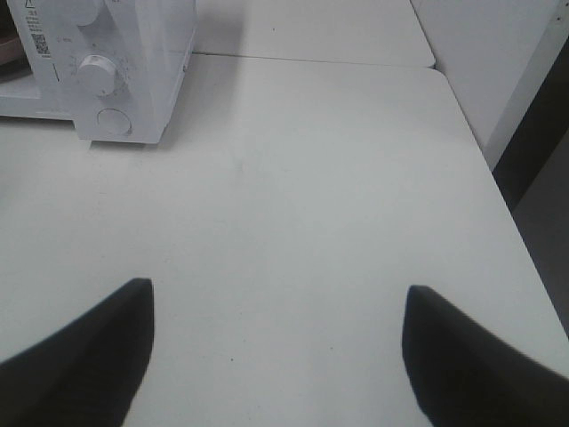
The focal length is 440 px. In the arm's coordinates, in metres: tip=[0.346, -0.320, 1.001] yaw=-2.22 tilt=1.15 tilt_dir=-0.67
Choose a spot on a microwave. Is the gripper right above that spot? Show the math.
Microwave: pixel (116, 62)
Spot straight below the gripper: below the image
Gap right in the image: about -0.152 m
Gap up in the image: about 0.343 m
Image right, in the arm's axes = (cos(yaw), sin(yaw)) = (cos(-2.22), sin(-2.22)) = (-0.605, -0.797)
Image up, in the arm's axes = (-sin(yaw), cos(yaw)) = (0.797, -0.605)
Move = gap right * image right + gap up * image up = -0.152 * (-0.605, -0.797) + 0.343 * (0.797, -0.605) = (0.365, -0.086) m
Target = tip + move = (0.346, -0.320) + (0.365, -0.086) = (0.711, -0.406) m
Length of the move = sqrt(0.365^2 + (-0.086)^2) = 0.375 m
Lined up (within 0.02 m)? 0.375 >= 0.02, so no
